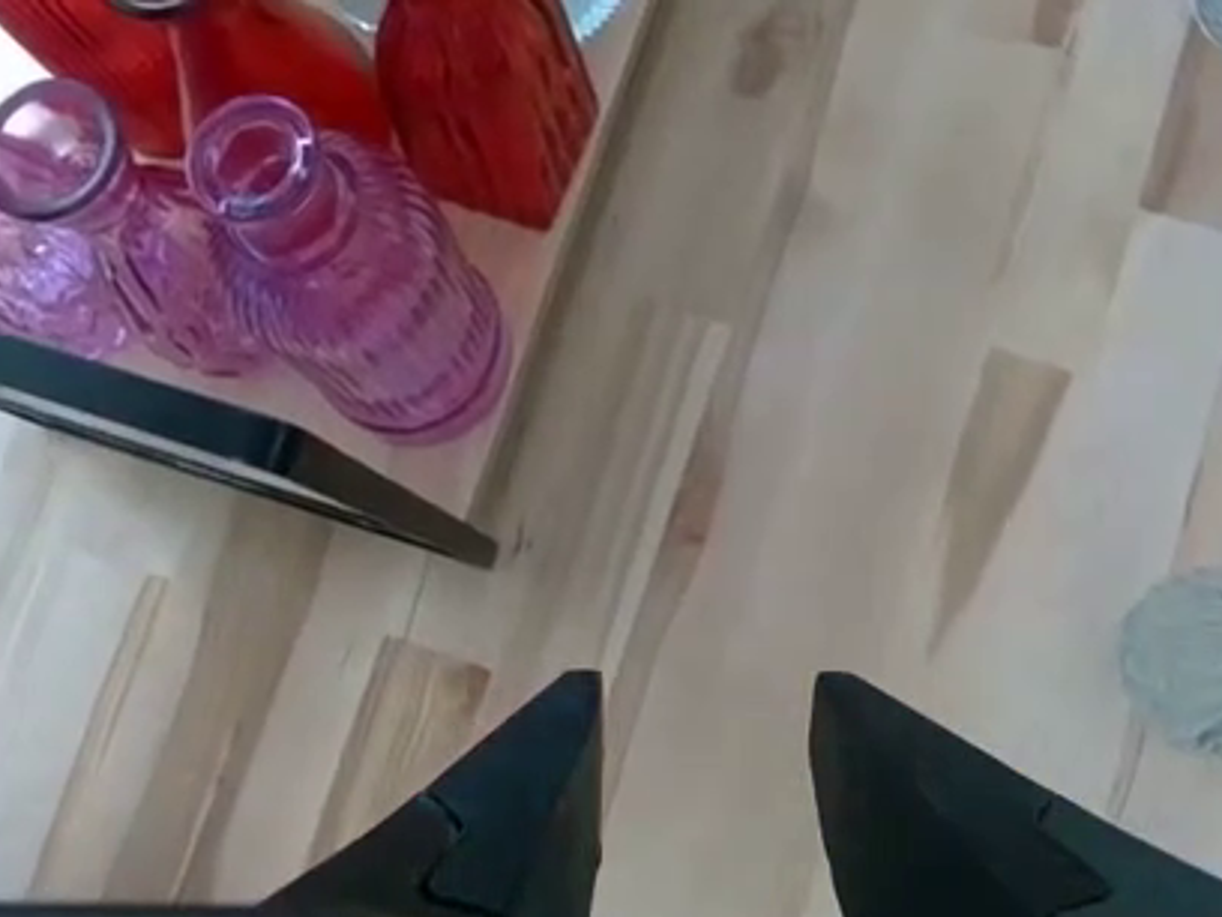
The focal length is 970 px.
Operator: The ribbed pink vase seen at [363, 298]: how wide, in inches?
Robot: ~2.2 in
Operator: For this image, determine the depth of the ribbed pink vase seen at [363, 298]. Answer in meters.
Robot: ~0.243 m
